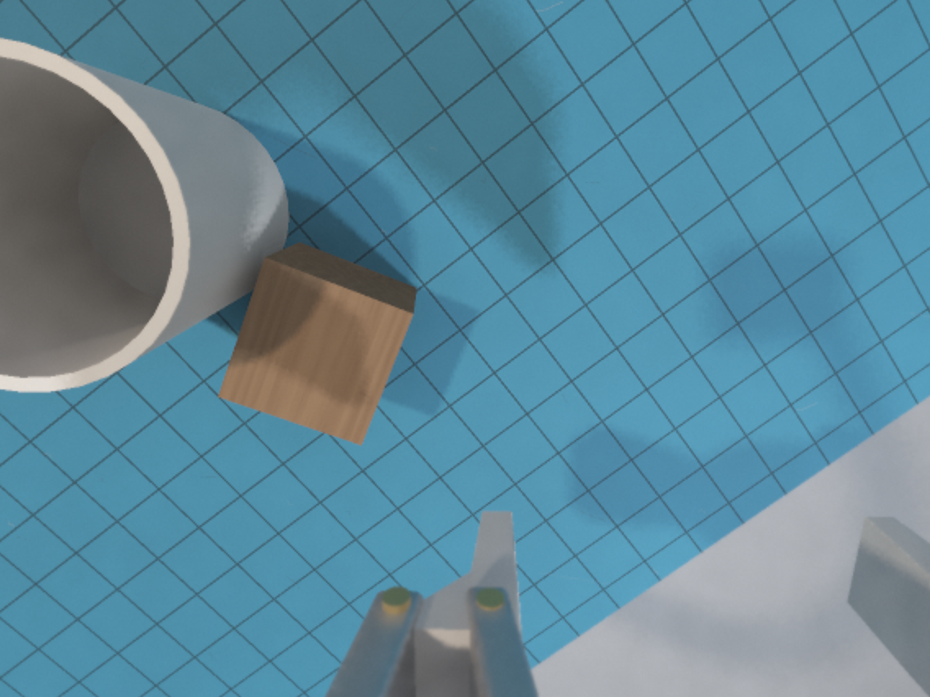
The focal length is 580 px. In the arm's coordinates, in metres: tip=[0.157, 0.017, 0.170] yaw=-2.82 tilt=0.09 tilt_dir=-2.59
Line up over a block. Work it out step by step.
Block: pixel (318, 341)
Spot straight below the gripper: (579, 404)
Offset right in the picture ≈ -0.084 m
Offset up in the picture ≈ 0.036 m
Picture right, in the arm's axes = (cos(yaw), sin(yaw)) = (cos(-2.82), sin(-2.82)) = (-0.949, -0.316)
Picture up, in the arm's axes = (-sin(yaw), cos(yaw)) = (0.316, -0.949)
Move = offset right · picture right + offset up · picture up = -0.084 · (-0.949, -0.316) + 0.036 · (0.316, -0.949) = (0.091, -0.008) m
New position = tip + move = (0.157, 0.017) + (0.091, -0.008) = (0.248, 0.009) m
Length of the move = √(0.091² + (-0.008)²) = 0.091 m
Lined up before moving (within 0.02 m)? 0.091 ≥ 0.02, so no
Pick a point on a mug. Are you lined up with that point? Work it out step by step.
Mug: pixel (92, 216)
Spot straight below the gripper: (579, 404)
Offset right in the picture ≈ -0.158 m
Offset up in the picture ≈ 0.067 m
Picture right, in the arm's axes = (cos(yaw), sin(yaw)) = (cos(-2.82), sin(-2.82)) = (-0.949, -0.316)
Picture up, in the arm's axes = (-sin(yaw), cos(yaw)) = (0.316, -0.949)
Move = offset right · picture right + offset up · picture up = -0.158 · (-0.949, -0.316) + 0.067 · (0.316, -0.949) = (0.171, -0.014) m
New position = tip + move = (0.157, 0.017) + (0.171, -0.014) = (0.328, 0.003) m
Length of the move = √(0.171² + (-0.014)²) = 0.172 m
Lined up (within 0.02 m)? 0.172 ≥ 0.02, so no
